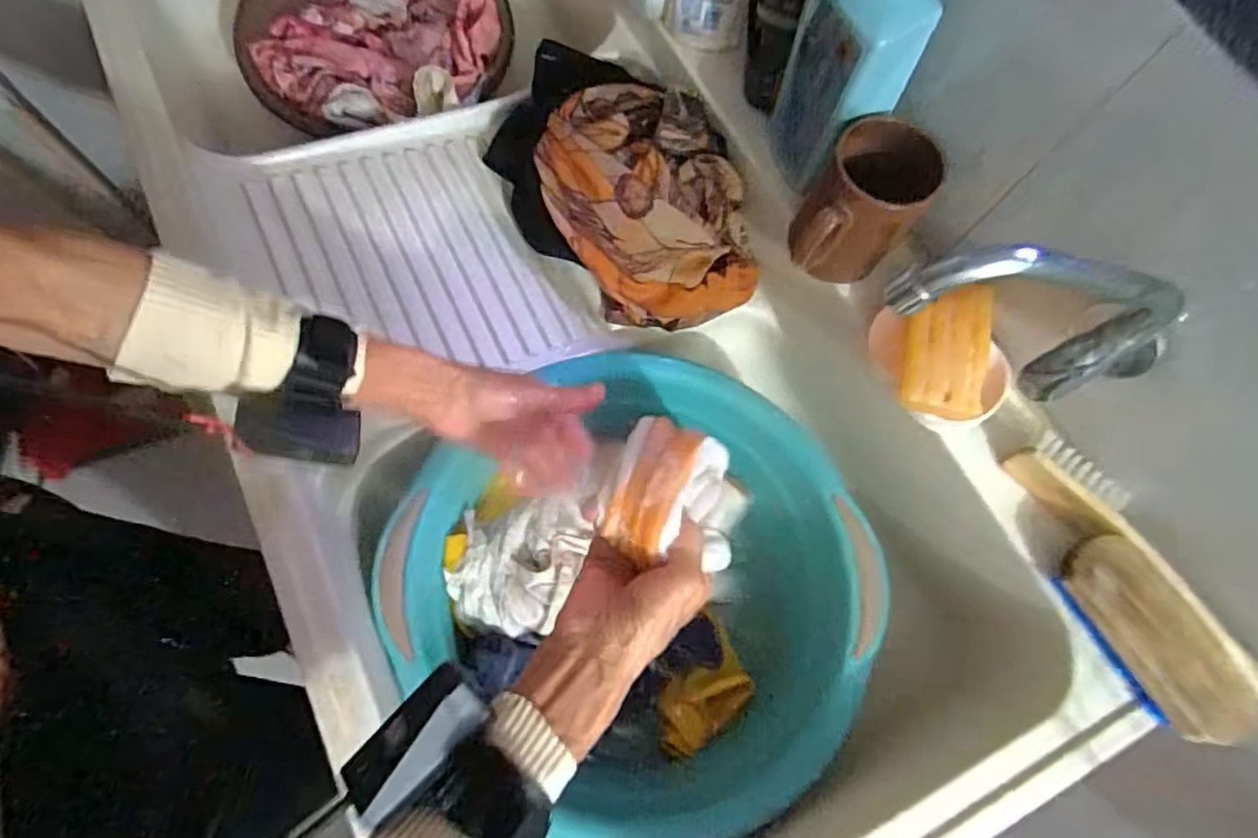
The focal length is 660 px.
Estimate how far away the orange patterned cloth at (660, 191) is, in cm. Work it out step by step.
Edges: (590, 87), (706, 322)
Real size: about 24.7 cm
Apparent size = sqrt((706 - 590)^2 + (322 - 87)^2) = 262 px
Depth = focal length * real size / apparent size = 660 * 24.7 / 262 = 62.2 cm
